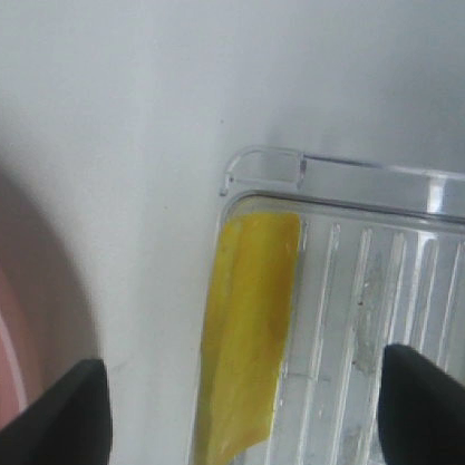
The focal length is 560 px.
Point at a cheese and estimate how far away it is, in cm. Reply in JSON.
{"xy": [245, 323], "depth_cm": 18.6}
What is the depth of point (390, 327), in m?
0.197
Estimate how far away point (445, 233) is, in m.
0.192
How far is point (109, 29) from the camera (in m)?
0.186
